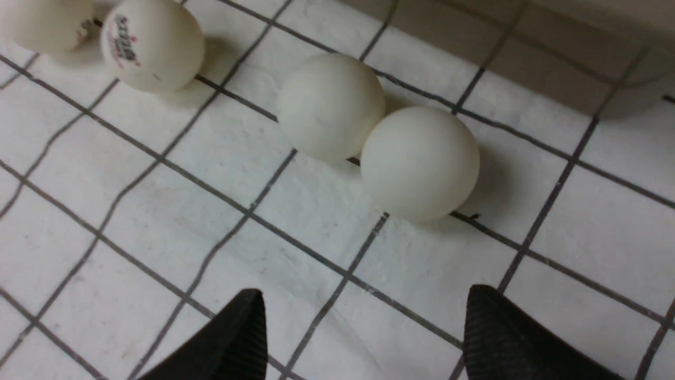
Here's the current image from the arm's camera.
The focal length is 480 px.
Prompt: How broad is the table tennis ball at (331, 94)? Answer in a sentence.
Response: The table tennis ball at (331, 94) is approximately 35 mm in width.

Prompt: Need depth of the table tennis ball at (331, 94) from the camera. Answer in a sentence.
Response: Along the camera's viewing axis, the table tennis ball at (331, 94) is 164 mm out.

